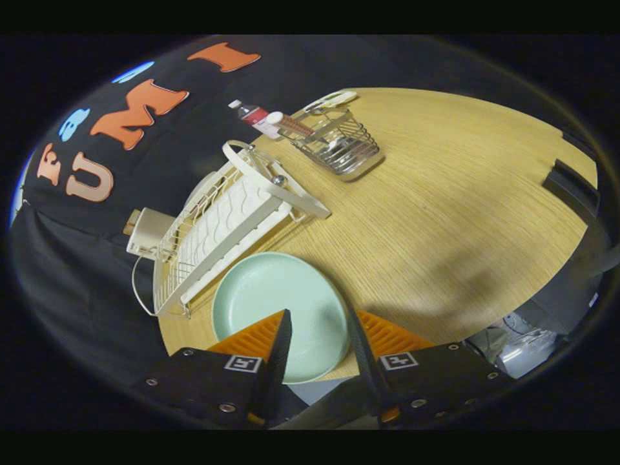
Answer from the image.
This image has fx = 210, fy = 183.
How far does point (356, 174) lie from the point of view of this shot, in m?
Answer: 0.259 m.
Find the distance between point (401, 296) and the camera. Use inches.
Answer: 6.5 in.
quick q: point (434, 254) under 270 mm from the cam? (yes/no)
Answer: Yes.
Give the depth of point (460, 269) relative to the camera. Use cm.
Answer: 14.3 cm.
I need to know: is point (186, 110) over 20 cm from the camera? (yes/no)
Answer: Yes.
